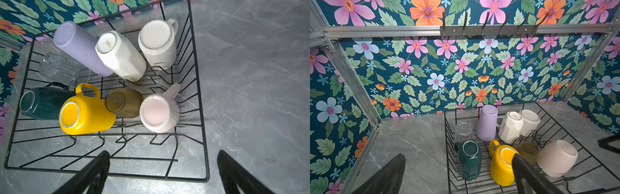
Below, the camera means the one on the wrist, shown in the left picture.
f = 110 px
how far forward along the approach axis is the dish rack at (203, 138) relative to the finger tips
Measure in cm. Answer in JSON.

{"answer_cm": 6.3}

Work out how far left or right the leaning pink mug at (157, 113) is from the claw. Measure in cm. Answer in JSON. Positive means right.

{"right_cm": -0.5}

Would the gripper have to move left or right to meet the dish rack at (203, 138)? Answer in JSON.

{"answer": "right"}

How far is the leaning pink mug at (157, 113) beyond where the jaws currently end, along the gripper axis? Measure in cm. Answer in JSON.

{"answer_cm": 8.4}

